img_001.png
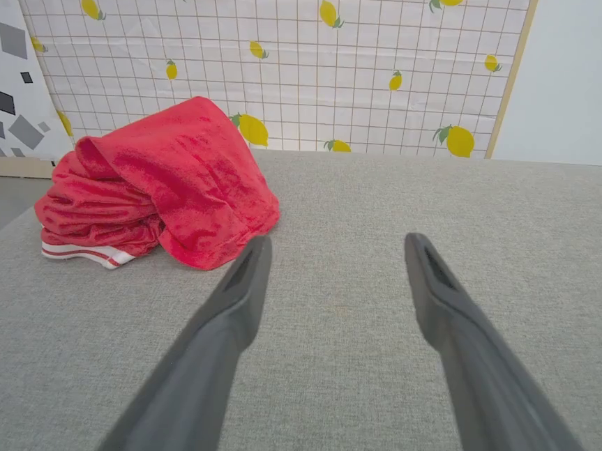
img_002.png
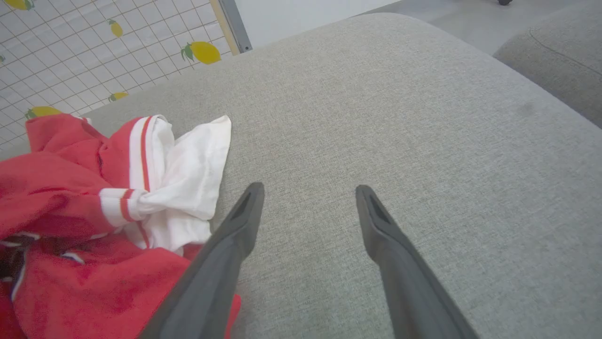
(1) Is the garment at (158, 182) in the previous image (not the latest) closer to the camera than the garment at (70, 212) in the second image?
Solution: nope
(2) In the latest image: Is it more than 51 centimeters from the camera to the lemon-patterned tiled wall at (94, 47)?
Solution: yep
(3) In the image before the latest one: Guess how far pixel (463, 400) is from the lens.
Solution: about 6.2 centimeters
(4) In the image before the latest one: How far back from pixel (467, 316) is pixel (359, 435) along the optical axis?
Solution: about 10.2 centimeters
